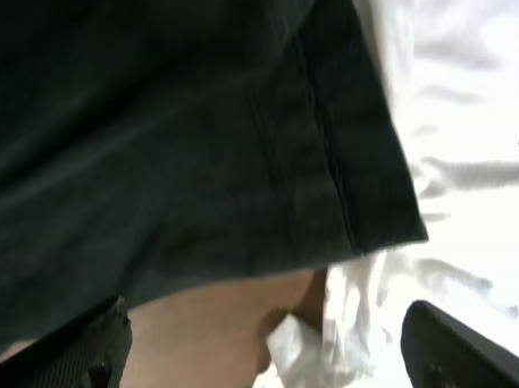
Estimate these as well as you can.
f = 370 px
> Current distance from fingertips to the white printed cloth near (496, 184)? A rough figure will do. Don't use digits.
One hundred thirty-four millimetres.
